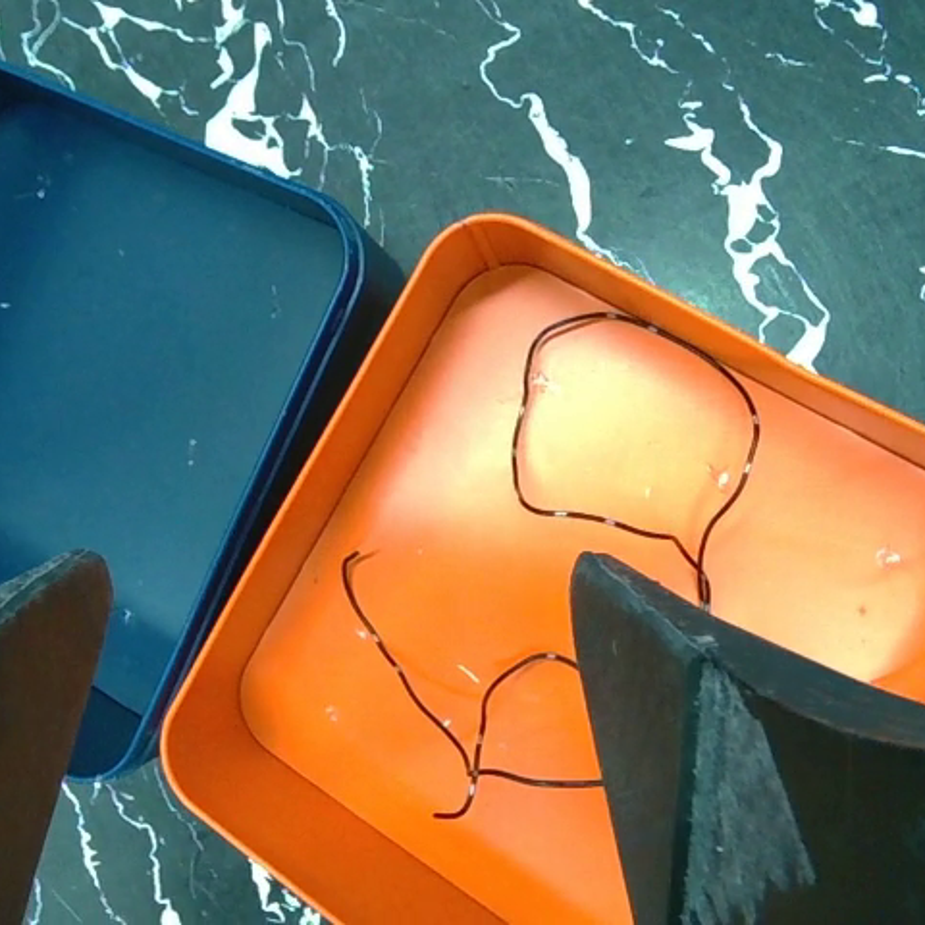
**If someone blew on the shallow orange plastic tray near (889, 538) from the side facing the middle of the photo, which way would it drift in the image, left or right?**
Right.

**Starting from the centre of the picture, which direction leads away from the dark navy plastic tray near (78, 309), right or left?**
Right.

